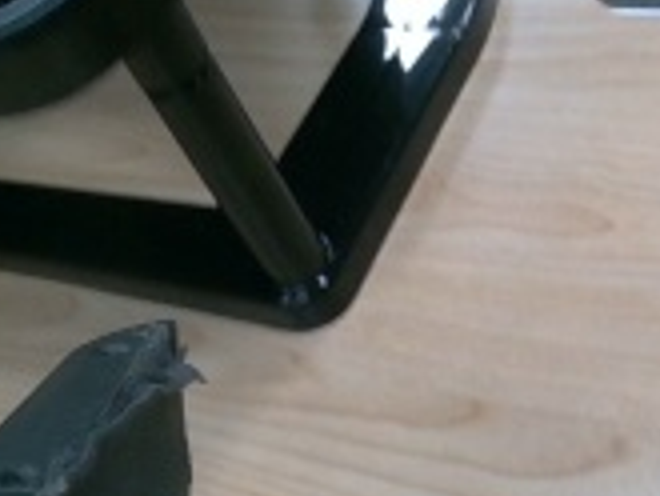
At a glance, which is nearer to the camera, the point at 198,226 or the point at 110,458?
the point at 110,458

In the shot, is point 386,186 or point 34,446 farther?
point 386,186

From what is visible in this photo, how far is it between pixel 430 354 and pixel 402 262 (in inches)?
1.25

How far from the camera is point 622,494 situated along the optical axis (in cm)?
16.9

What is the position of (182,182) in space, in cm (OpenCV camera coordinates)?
(-4.7, -2.1, 28.8)

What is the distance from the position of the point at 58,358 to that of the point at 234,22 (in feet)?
0.490

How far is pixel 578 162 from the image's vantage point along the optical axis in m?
0.231

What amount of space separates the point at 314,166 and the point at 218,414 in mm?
76

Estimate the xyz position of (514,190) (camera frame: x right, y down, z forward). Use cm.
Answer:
(5.0, -1.5, 23.4)

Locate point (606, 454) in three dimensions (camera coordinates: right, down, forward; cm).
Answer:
(5.8, 4.3, 17.6)

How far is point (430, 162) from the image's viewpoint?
0.252 meters

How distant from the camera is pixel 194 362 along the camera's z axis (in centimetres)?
23.6

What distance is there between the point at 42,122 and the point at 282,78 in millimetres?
101

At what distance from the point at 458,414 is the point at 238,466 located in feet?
0.181

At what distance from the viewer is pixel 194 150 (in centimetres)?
19.0

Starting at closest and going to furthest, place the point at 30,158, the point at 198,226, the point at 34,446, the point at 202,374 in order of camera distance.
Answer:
the point at 34,446, the point at 202,374, the point at 198,226, the point at 30,158

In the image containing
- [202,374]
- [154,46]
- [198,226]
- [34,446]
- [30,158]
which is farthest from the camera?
[30,158]

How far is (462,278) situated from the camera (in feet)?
0.725

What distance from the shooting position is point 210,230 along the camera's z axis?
250 mm

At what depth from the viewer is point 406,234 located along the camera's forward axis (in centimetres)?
23.8

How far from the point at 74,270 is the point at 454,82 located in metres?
0.127

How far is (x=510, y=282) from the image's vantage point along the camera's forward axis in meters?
0.215

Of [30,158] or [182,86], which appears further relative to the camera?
[30,158]
